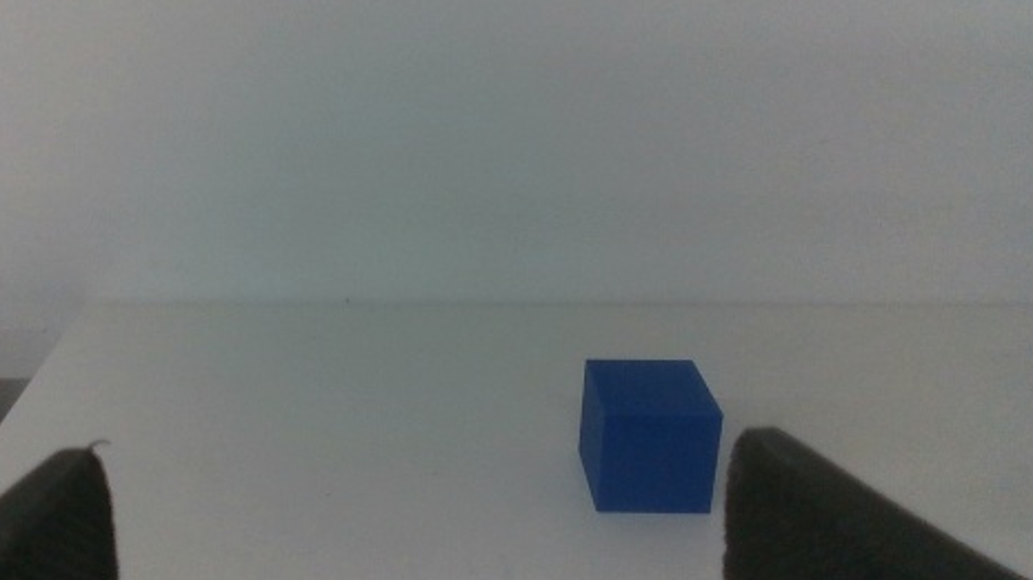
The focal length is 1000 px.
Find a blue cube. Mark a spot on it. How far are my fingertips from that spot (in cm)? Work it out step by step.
Where the fingertips would meet: at (419, 516), depth ≈ 11.9 cm
Blue cube: at (649, 423), depth ≈ 43.2 cm
Forward = object depth − fingertip depth = 43.2 − 11.9 = 31.3 cm
Right of the fingertips ≈ 10.9 cm
Down from the fingertips ≈ 4.2 cm
Distance = √(forward² + right² + down²) = √(31.3² + 10.9² + 4.2²) = 33.4 cm
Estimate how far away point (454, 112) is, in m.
0.61
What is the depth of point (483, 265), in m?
0.65
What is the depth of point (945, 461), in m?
0.49
